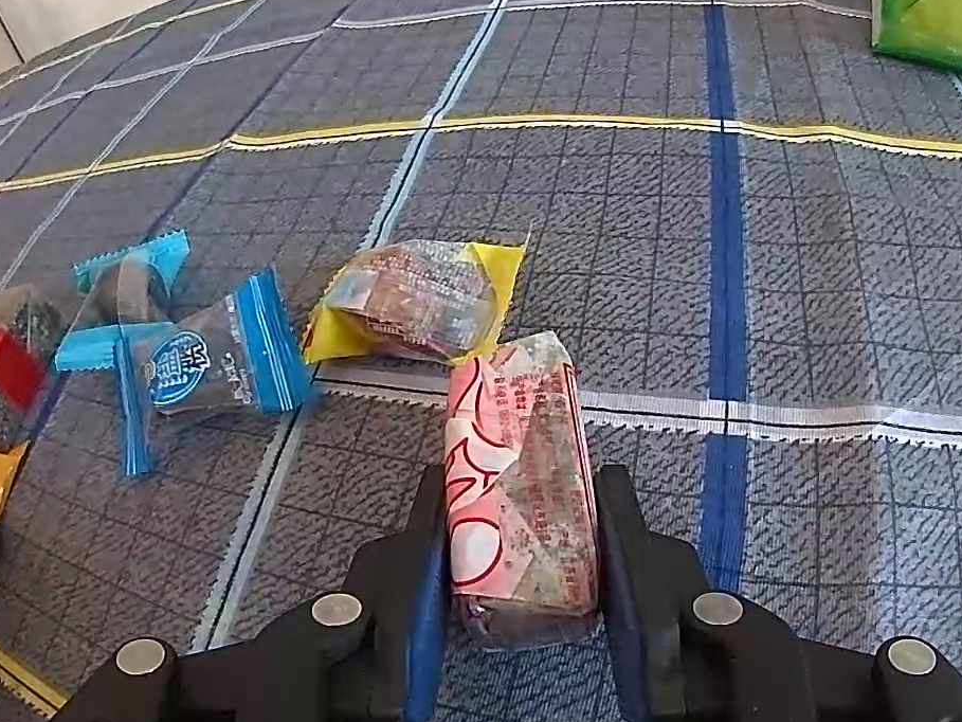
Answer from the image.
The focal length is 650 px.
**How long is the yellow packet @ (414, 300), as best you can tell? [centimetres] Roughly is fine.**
about 5 cm

